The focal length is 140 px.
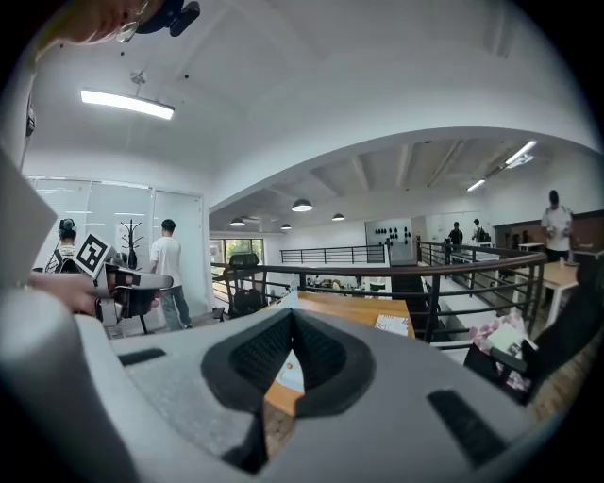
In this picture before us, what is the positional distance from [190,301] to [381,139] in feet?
12.11

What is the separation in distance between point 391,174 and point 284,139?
4.79m

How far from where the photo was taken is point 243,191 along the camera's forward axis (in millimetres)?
2113

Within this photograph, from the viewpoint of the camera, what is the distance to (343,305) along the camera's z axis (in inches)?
39.55

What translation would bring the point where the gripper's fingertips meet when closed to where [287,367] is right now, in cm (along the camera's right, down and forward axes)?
(-2.2, 43.9, 34.0)

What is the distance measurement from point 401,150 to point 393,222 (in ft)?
12.59

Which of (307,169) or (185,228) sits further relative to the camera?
(185,228)

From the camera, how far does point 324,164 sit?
1.49 m

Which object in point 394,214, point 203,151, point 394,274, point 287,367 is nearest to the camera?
point 287,367

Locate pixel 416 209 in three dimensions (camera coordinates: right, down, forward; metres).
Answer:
(5.232, -1.353, 4.950)

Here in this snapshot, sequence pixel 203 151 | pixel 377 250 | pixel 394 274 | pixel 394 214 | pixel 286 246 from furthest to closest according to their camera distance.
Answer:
1. pixel 286 246
2. pixel 377 250
3. pixel 394 214
4. pixel 203 151
5. pixel 394 274

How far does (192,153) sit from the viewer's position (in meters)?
2.22

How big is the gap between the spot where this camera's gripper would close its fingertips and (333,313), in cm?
94.5

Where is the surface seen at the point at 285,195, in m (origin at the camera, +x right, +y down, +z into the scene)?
(-0.393, -1.897, 5.746)

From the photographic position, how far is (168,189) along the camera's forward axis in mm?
1938

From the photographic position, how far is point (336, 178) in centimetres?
483.7

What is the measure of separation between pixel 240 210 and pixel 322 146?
5.20 meters

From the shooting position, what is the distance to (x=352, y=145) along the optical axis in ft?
3.80

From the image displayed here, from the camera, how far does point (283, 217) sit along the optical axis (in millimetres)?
7540

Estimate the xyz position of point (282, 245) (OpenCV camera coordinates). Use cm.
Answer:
(-73.6, 26.7, 844.9)

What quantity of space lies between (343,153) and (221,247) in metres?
6.44

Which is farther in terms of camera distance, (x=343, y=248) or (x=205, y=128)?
(x=343, y=248)

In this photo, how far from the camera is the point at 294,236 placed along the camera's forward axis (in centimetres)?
806.1

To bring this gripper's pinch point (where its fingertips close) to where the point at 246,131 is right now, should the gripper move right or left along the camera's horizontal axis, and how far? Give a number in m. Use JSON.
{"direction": "left", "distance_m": 0.832}

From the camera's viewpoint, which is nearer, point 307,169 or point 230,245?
point 307,169

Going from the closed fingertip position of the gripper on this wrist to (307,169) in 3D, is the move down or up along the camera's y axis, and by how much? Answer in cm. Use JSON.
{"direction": "up", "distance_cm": 91.5}

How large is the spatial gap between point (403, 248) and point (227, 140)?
778.3 centimetres
